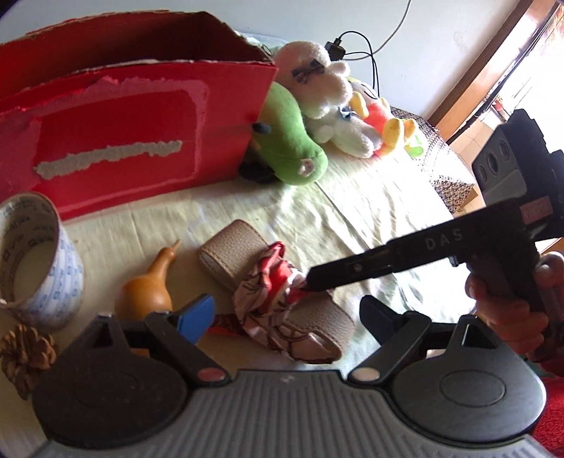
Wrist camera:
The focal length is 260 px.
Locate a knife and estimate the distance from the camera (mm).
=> No knife visible.
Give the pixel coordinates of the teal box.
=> Not in frame.
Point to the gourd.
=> (x=148, y=288)
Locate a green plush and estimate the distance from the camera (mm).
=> (x=289, y=141), 244 mm
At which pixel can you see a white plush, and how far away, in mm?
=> (x=324, y=91), 277 mm
